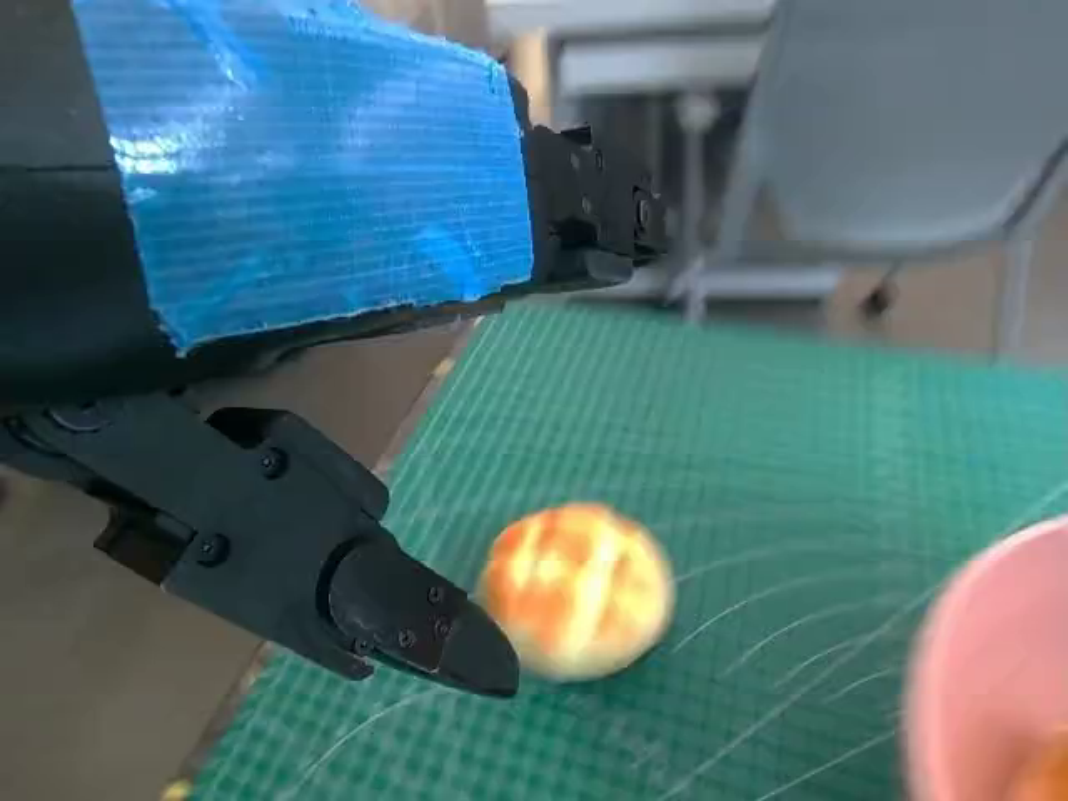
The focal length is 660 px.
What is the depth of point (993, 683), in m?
0.213
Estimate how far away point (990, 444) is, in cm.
33.5
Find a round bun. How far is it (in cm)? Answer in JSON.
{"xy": [576, 584], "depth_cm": 24.7}
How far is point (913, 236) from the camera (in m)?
0.867
